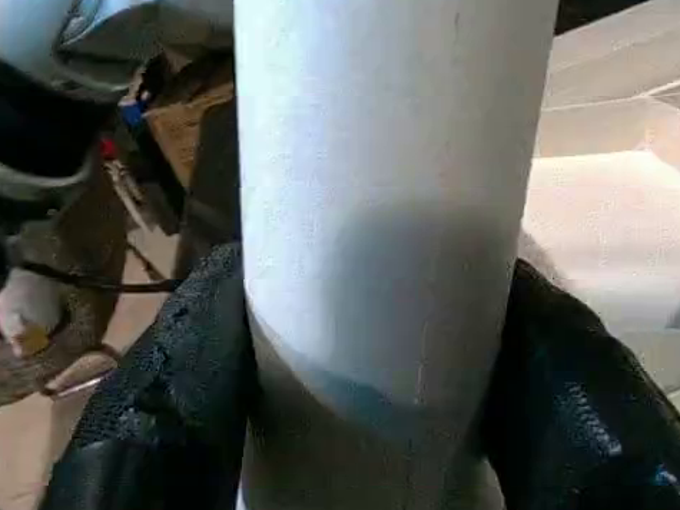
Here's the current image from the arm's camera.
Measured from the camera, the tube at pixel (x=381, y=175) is 0.07 metres away.
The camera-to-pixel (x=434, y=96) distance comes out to 0.07 metres.
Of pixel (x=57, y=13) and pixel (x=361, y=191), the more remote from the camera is pixel (x=57, y=13).
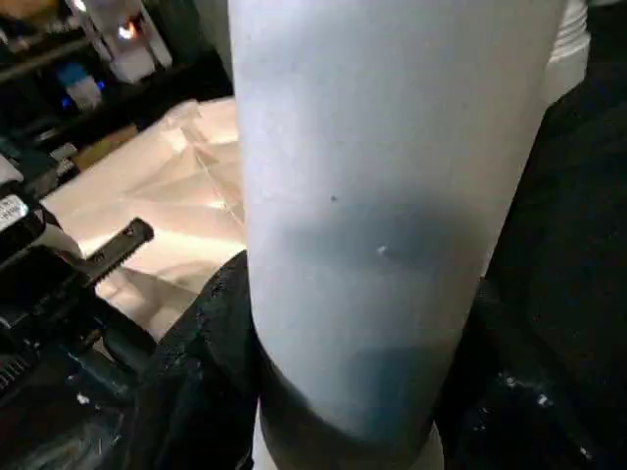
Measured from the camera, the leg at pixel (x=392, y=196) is 0.05 metres away.
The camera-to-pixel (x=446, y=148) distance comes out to 0.05 metres.
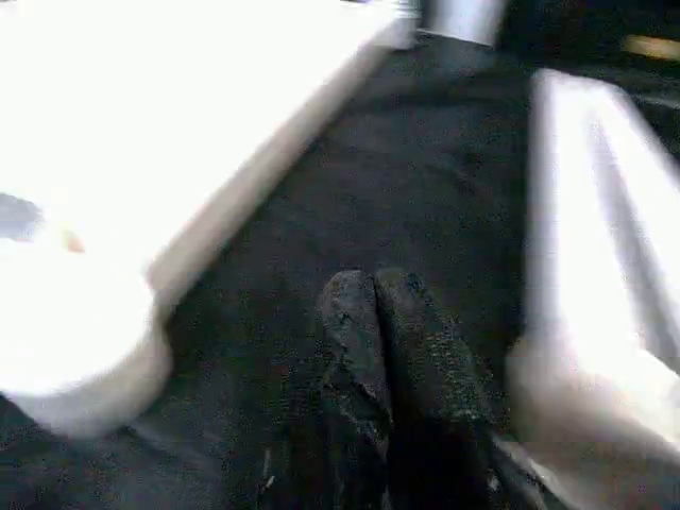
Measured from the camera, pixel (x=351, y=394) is 0.08 metres away.
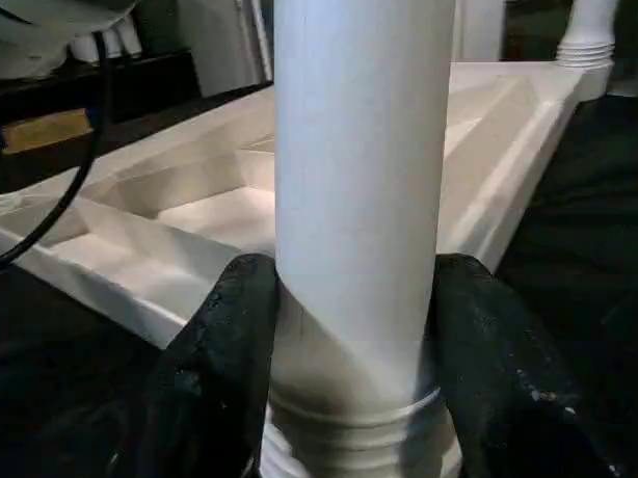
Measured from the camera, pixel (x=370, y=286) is 0.09 metres away.
